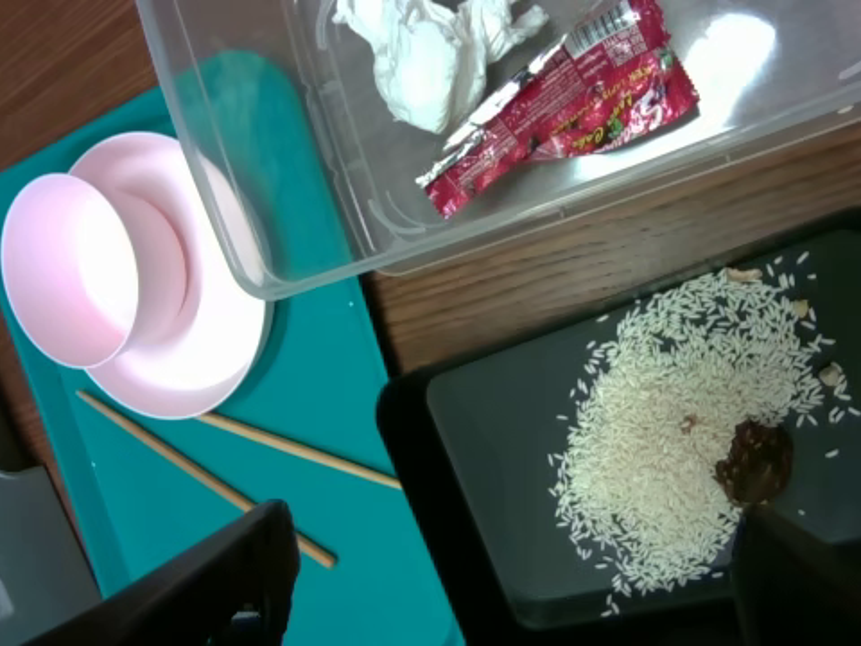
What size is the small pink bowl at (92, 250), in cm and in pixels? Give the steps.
True size ≈ 12.3 cm
Edge pixels: (0, 247), (180, 308)
Apparent size = √((180 - 0)² + (308 - 247)²) = 190 px
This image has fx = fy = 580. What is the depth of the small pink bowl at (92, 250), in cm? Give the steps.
Depth = focal length × true size / apparent size = 580 × 12.3 / 190 = 37.5 cm
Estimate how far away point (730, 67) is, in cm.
27.1
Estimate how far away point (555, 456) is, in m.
0.330
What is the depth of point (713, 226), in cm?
28.8
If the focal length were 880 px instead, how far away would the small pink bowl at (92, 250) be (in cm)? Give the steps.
Depth = focal length × true size / apparent size = 880 × 12.3 / 190 = 57.0 cm
